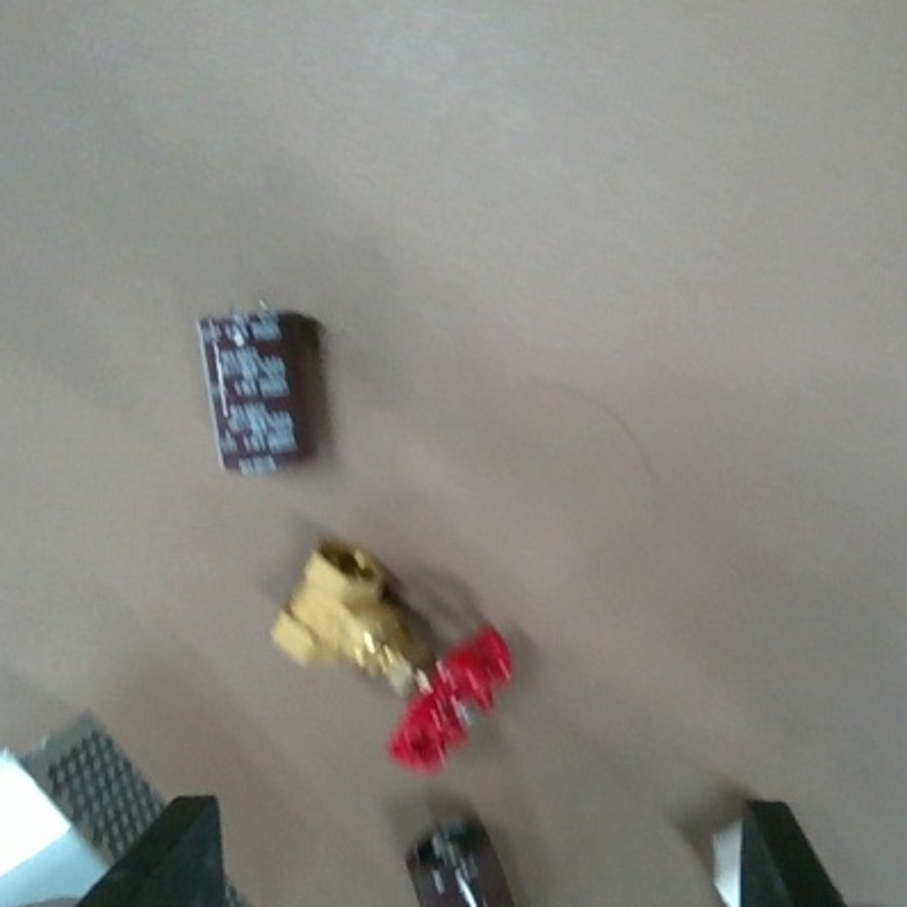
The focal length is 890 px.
Query: Is the dark maroon capacitor located at (466, 901) inside 98 millimetres of the manipulator's finger tips? Format: JSON
Result: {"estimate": false}
